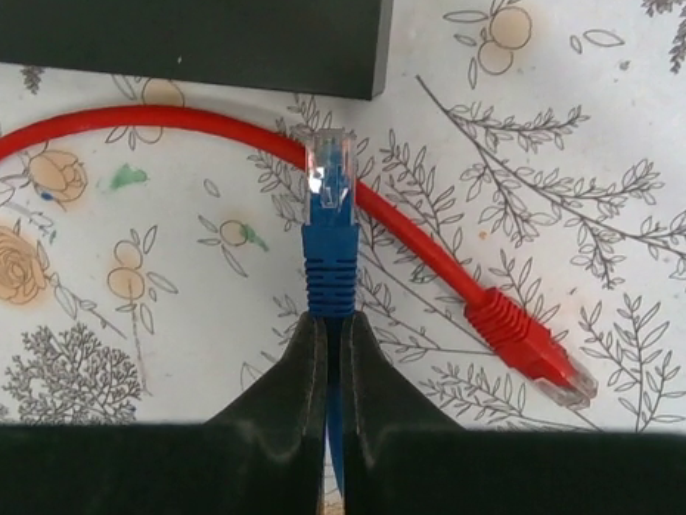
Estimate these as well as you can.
whats closer to the camera the spot at pixel (263, 334) or the spot at pixel (331, 106) -> The spot at pixel (331, 106).
distance from camera to the spot at pixel (494, 108) in cm? -> 14.8cm.
Calculate the distance from the spot at pixel (270, 350) to the spot at pixel (434, 89). Give it in cm. -> 9.3cm.
is the spot at pixel (213, 264) closer than 30cm to the camera
Reply YES or NO. -> YES.
how far away is the spot at pixel (434, 89) from the camera in this shot
Give it in cm. -> 14.9cm.
